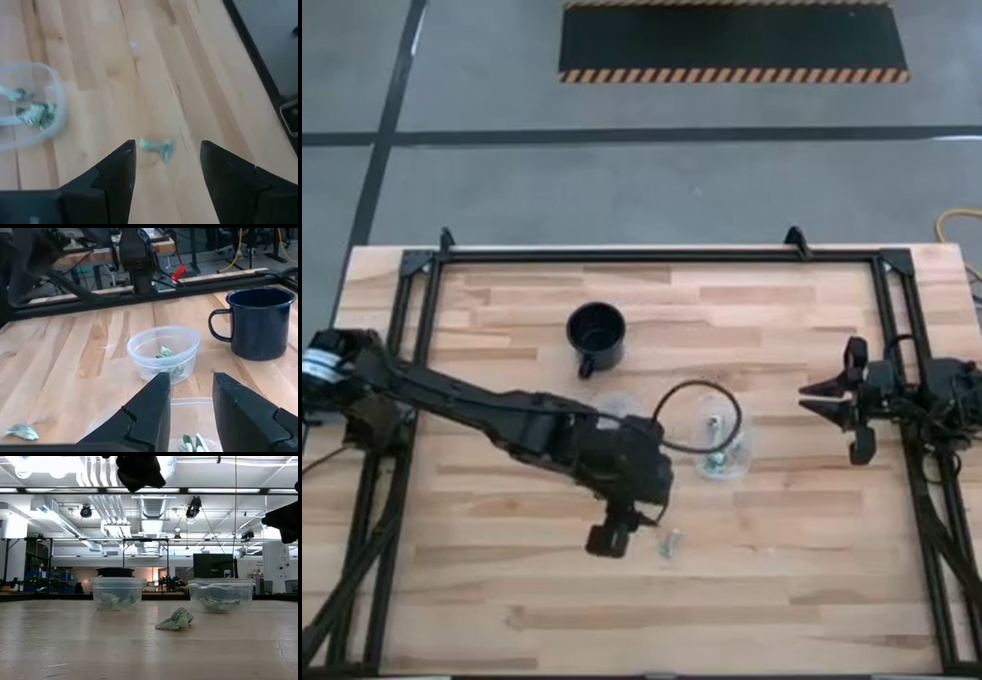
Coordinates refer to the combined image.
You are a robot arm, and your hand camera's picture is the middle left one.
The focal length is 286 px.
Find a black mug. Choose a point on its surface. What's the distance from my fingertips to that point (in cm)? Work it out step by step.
Where the fingertips would meet: at (198, 389), depth ≈ 10.9 cm
Black mug: at (255, 322), depth ≈ 40.8 cm
Forward = object depth - fingertip depth = 40.8 - 10.9 = 29.9 cm
Right of the fingertips ≈ 11.1 cm
Down from the fingertips ≈ -4.6 cm
Distance = sqrt(forward^2 + right^2 + down^2) = sqrt(29.9^2 + 11.1^2 + (-4.6)^2) = 32.2 cm
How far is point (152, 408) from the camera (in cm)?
7.6
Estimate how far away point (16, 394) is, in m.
0.426
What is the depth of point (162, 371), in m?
0.387
